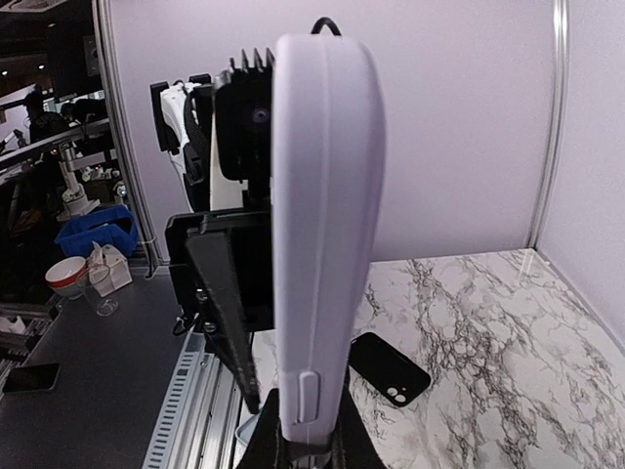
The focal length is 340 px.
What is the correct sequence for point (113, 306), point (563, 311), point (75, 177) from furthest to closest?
point (75, 177)
point (113, 306)
point (563, 311)

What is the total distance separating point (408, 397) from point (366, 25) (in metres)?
0.68

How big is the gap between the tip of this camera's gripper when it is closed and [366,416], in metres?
0.41

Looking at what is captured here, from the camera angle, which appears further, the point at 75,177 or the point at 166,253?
the point at 75,177

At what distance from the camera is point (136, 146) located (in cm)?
69.4

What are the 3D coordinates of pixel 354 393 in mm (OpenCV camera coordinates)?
(75, 243, 467)

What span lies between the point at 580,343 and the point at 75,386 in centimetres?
94.1

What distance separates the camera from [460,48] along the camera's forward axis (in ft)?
1.97

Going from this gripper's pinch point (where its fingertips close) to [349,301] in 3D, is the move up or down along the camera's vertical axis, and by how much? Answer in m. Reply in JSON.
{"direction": "up", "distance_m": 0.041}

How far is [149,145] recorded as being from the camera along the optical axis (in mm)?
696

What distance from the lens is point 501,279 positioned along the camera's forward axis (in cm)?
66.7

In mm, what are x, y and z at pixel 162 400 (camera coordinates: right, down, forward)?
(-229, 270, 464)

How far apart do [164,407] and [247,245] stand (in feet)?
1.43

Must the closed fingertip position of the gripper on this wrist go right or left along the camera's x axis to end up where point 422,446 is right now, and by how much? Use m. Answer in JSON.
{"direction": "right", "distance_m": 0.158}

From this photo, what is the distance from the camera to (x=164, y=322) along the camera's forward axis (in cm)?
63.3

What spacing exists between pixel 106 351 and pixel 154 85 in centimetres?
49.6

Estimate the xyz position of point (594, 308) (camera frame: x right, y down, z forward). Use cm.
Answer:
(63.3, 16.6, 53.1)

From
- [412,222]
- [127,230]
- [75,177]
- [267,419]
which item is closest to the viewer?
[267,419]

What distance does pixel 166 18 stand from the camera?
0.57 meters

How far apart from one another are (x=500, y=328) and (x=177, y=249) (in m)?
0.60

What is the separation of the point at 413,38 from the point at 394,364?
0.63 meters

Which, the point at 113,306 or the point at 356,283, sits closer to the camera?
the point at 356,283

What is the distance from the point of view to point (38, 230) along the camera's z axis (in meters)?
2.10

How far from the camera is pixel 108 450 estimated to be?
369 millimetres

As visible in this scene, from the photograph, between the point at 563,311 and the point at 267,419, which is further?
the point at 563,311

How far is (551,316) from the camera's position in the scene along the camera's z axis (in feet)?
1.78

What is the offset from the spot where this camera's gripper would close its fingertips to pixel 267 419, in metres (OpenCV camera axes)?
(-0.010, -0.008, -0.024)
